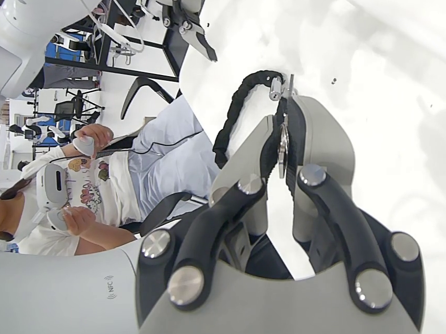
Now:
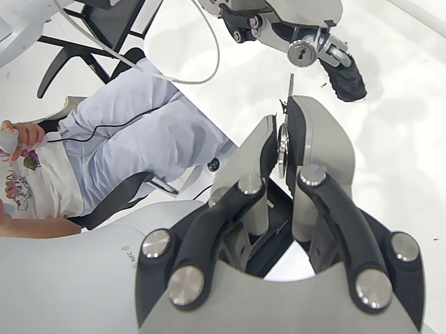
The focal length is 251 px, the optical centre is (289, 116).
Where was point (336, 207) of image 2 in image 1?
on the gripper
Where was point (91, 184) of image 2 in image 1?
[145, 197]
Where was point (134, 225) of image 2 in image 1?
[129, 254]
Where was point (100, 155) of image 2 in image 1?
[153, 172]
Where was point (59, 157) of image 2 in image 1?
[122, 170]
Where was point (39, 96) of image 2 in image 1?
[122, 117]
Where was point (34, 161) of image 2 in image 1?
[107, 173]
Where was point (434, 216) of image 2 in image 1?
[434, 328]
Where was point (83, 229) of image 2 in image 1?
[138, 235]
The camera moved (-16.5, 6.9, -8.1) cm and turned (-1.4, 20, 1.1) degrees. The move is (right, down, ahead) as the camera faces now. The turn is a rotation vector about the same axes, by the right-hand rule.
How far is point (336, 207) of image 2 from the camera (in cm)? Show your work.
Match in image 1: it moves with the camera, so can't triangulate
Estimated depth ≈ 7.7 cm
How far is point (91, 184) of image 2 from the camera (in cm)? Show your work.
Match in image 1: (145, 197)
Lens distortion: too large to triangulate
Estimated depth ≈ 70.1 cm
